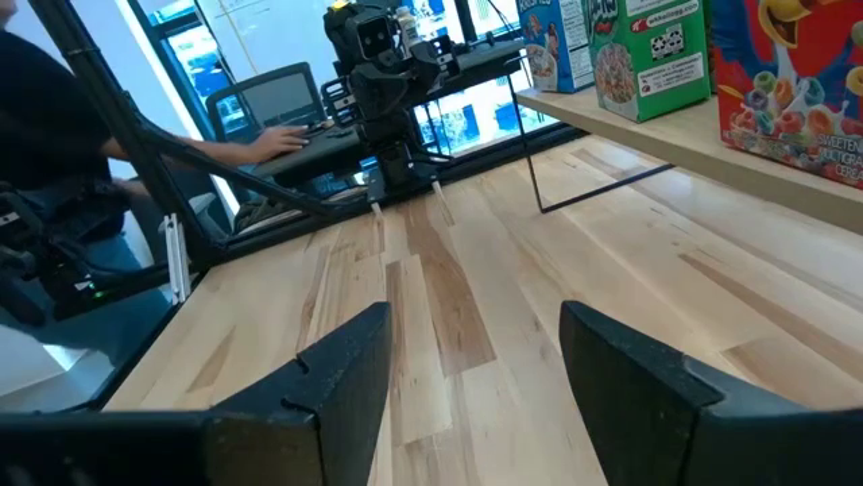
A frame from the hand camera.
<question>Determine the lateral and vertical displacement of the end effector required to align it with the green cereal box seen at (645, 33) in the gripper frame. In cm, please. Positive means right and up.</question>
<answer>[10.1, 8.0]</answer>
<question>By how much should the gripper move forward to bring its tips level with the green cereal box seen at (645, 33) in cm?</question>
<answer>16.6</answer>
